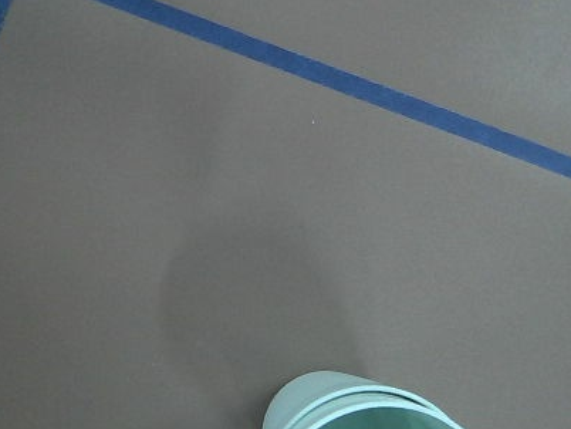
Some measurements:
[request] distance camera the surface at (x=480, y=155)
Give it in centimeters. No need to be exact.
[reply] Estimated at 32 cm.
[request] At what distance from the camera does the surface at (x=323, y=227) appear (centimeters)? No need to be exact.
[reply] The surface at (x=323, y=227) sits about 31 cm away.
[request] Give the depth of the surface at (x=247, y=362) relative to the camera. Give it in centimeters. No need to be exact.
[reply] Estimated at 30 cm.
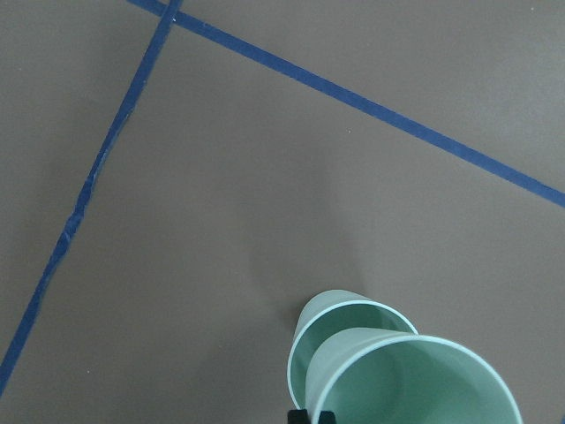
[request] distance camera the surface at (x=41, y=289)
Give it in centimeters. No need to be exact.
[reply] Estimated at 30 cm.
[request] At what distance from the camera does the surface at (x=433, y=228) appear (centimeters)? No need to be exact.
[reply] The surface at (x=433, y=228) sits about 30 cm away.
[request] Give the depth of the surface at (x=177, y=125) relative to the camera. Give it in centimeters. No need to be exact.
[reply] Estimated at 30 cm.
